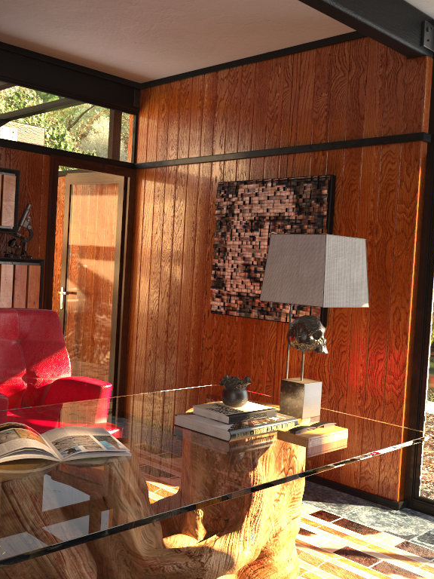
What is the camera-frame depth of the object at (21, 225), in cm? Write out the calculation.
Edge pixels: (28, 203), (23, 258)
Actual size across the line of sight ~ 35.2 cm
Apparent size = sqrt((28 - 23)**2 + (258 - 203)**2) = 55 px
Focal length ~ 670 px
Distance = focal length * actual size / apparent size = 670 * 35.2 / 55 = 428.8 cm
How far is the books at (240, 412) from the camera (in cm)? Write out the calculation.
Edge pixels: (193, 412), (277, 412)
Actual size across the line of sight ~ 31.4 cm
Apparent size = 277 - 193 = 84 px
Distance = focal length * actual size / apparent size = 670 * 31.4 / 84 = 250.5 cm
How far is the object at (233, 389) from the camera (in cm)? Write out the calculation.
Edge pixels: (235, 376), (235, 407)
Actual size across the line of sight ~ 11.7 cm
Apparent size = 407 - 376 = 31 px
Distance = focal length * actual size / apparent size = 670 * 11.7 / 31 = 252.9 cm
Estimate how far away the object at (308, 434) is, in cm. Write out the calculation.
Edge pixels: (281, 439), (345, 428)
Actual size across the line of sight ~ 23.0 cm
Apparent size = sqrt((345 - 281)**2 + (439 - 428)**2) = 65 px
Distance = focal length * actual size / apparent size = 670 * 23.0 / 65 = 237.1 cm
